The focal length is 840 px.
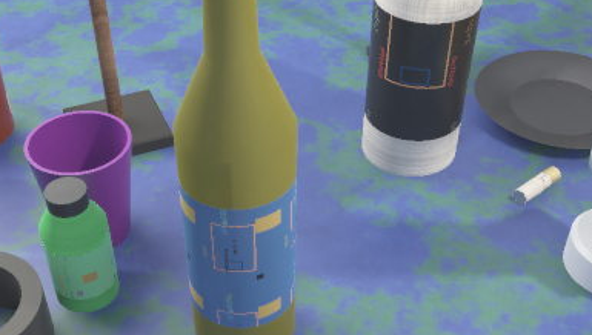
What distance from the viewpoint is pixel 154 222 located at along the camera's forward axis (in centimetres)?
71.9

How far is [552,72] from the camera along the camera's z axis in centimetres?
89.2

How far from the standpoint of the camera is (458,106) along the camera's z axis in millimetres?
743

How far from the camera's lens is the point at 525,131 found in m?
0.803

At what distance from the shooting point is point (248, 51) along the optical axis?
0.469 metres

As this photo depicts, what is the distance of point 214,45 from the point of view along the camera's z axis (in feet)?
1.527

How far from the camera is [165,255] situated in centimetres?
68.8

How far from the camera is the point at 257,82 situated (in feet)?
1.571

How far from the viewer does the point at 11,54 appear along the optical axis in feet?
3.041
